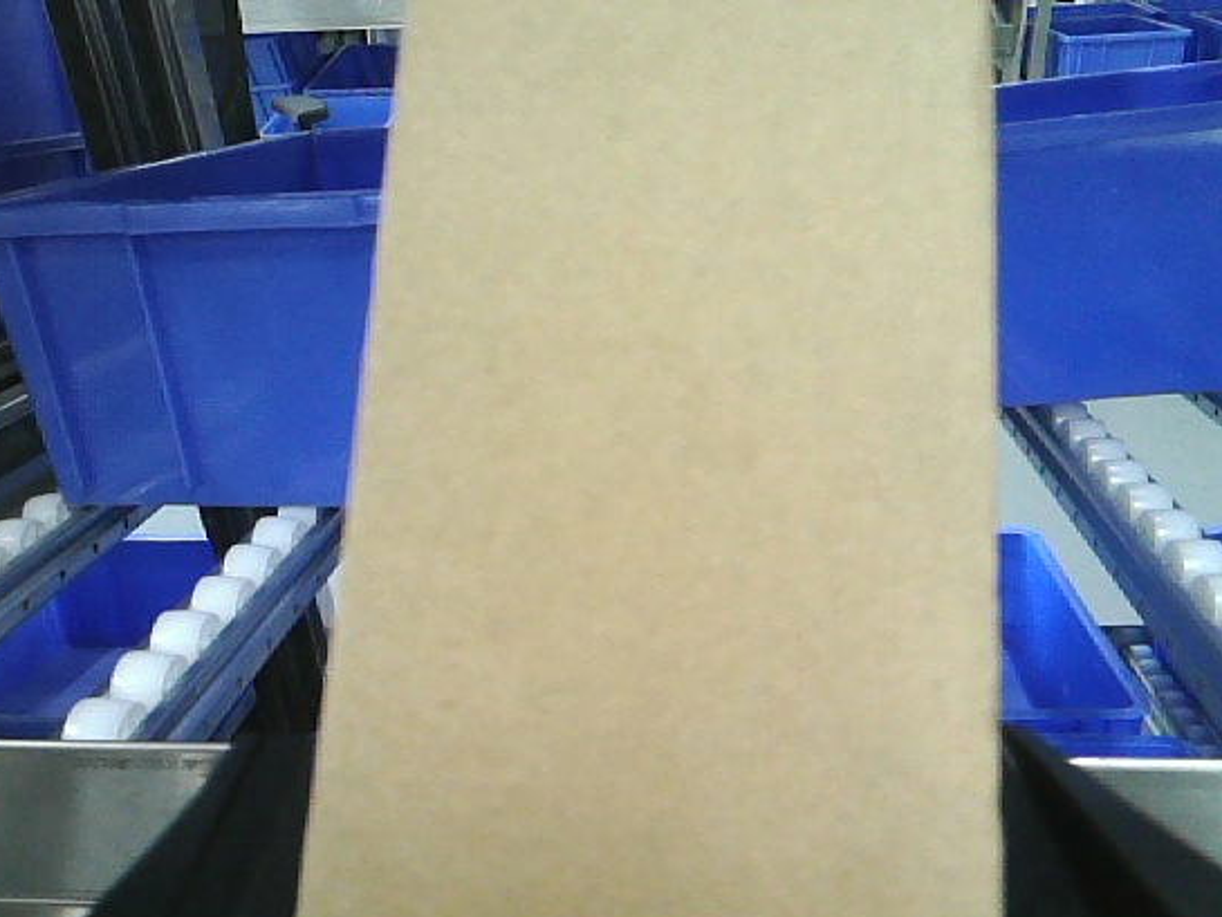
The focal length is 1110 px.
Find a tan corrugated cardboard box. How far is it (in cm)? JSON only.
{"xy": [655, 817], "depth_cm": 7.8}
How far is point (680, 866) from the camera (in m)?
0.077
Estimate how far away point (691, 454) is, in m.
0.080
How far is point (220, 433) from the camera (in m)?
0.616
